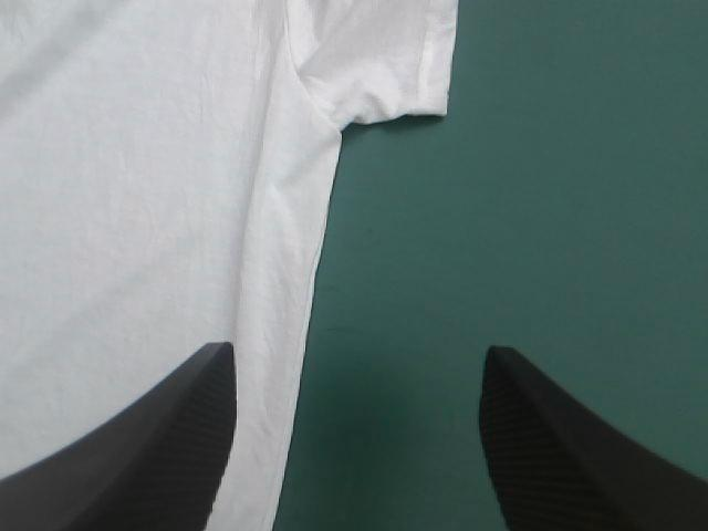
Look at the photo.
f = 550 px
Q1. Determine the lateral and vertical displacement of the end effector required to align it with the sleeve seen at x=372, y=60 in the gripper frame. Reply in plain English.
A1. To line the gripper up with the sleeve seen at x=372, y=60 in its own frame, it should move 0.009 metres to the right and 0.058 metres up.

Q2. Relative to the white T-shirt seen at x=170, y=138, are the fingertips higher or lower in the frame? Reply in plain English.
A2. The fingertips are lower in the frame.

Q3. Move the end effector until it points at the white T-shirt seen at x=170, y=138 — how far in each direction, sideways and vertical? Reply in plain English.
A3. Aligning the claw with the white T-shirt seen at x=170, y=138 in the end effector's frame takes 0.103 metres to the left and 0.018 metres up.

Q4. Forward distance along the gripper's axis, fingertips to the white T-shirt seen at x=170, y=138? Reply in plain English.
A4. Along where the gripper points, the separation between its tips and the white T-shirt seen at x=170, y=138 is 0.201 metres.

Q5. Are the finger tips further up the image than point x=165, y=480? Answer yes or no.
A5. Yes.

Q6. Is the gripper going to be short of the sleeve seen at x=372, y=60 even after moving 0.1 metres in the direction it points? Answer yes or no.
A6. Yes

